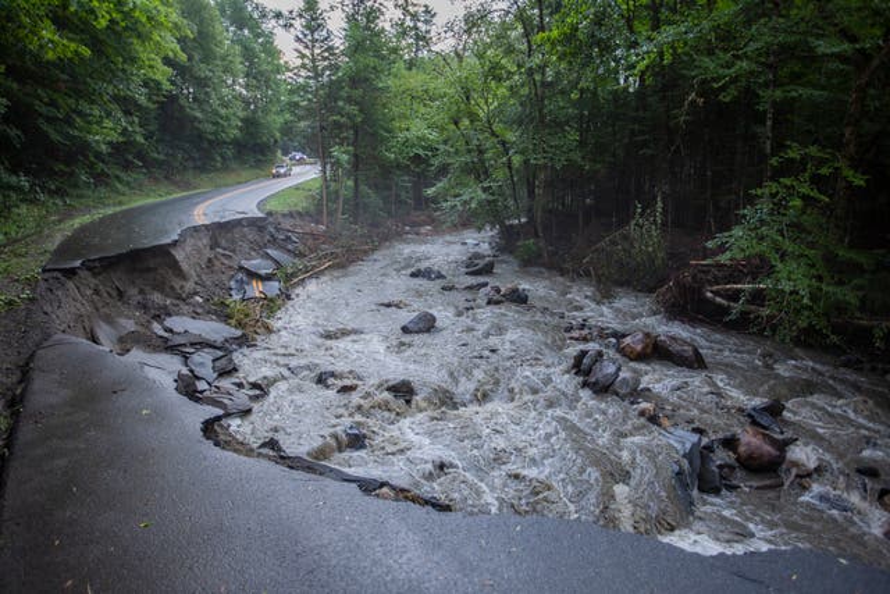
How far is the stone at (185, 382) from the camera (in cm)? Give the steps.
Edges: (186, 371), (186, 396)
Physical size ≈ 35.2 cm
Size in the image = 396 - 371 = 25 px
Focal length ≈ 420 px
Depth = focal length * physical size / size in the image = 420 * 35.2 / 25 = 591.4 cm
